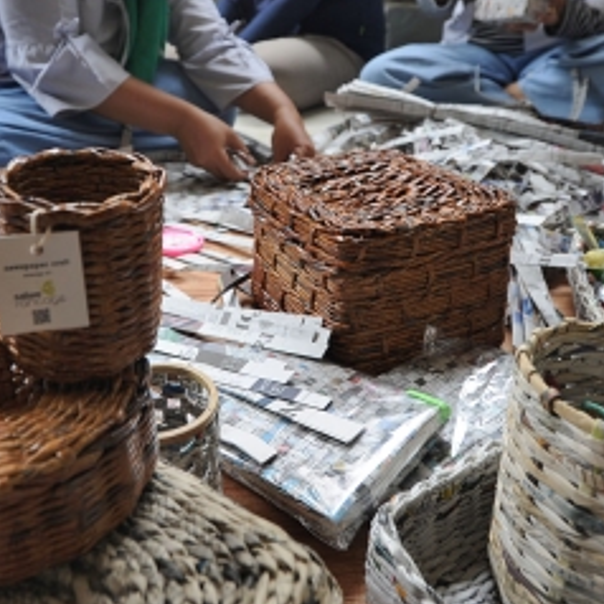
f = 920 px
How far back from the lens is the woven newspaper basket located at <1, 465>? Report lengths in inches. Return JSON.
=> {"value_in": 19.1}
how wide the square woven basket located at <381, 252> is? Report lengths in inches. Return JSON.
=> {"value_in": 7.9}
